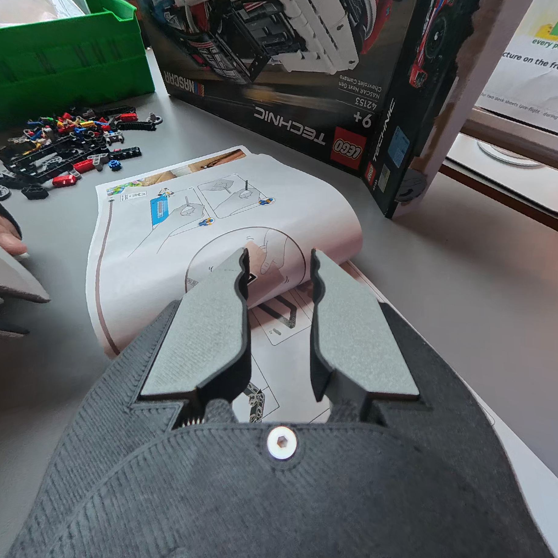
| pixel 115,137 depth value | 0.344 m |
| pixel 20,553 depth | 0.041 m |
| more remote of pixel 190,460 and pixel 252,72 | pixel 252,72 |
